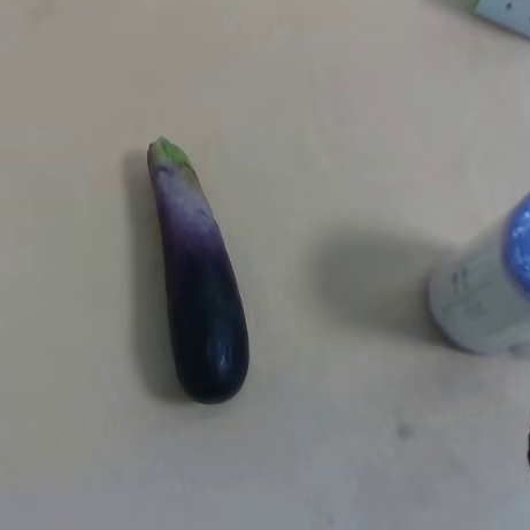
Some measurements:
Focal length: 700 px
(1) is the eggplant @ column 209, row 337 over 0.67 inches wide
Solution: yes
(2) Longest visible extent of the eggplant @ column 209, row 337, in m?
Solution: The longest side of the eggplant @ column 209, row 337 is approximately 0.144 meters.
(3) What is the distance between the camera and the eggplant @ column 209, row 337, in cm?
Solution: The eggplant @ column 209, row 337 appears at a camera distance of 37.0 centimeters.
